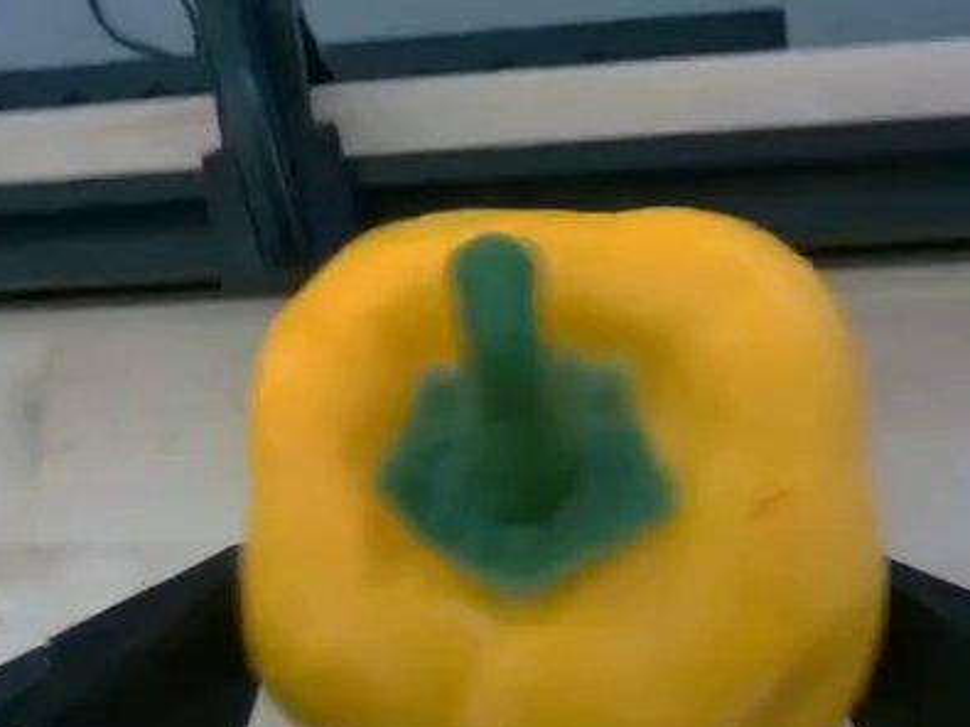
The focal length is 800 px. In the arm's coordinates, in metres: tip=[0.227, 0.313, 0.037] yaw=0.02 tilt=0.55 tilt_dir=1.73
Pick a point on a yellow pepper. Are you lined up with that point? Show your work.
Yellow pepper: pixel (561, 509)
Where the gripper would land: (540, 583)
Offset right in the image: about 0.002 m
Offset up in the image: about 0.007 m
Image right, in the arm's axes = (cos(yaw), sin(yaw)) = (cos(0.02), sin(0.02)) = (1.000, 0.020)
Image up, in the arm's axes = (-sin(yaw), cos(yaw)) = (-0.020, 1.000)
Move = offset right * image right + offset up * image up = 0.002 * (1.000, 0.020) + 0.007 * (-0.020, 1.000) = (0.002, 0.007) m
Target = tip + move = (0.227, 0.313) + (0.002, 0.007) = (0.229, 0.320) m
Length of the move = sqrt(0.002^2 + 0.007^2) = 0.007 m
Lined up (within 0.02 m)? 0.007 < 0.02, so yes
